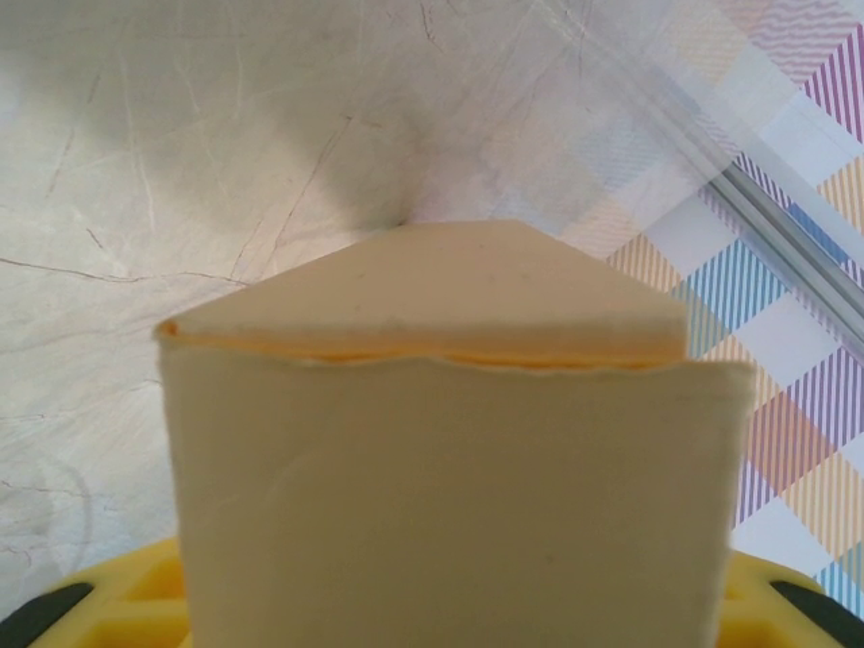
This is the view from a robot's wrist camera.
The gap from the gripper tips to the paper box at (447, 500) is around 5.0 cm.
